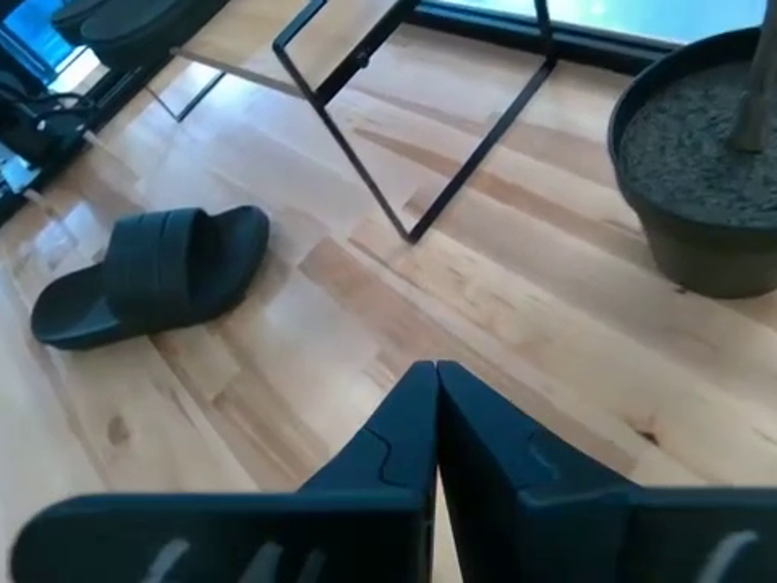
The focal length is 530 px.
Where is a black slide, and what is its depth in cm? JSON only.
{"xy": [170, 280], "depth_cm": 42.3}
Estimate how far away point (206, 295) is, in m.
0.435
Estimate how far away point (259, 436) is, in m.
0.374
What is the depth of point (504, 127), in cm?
42.2
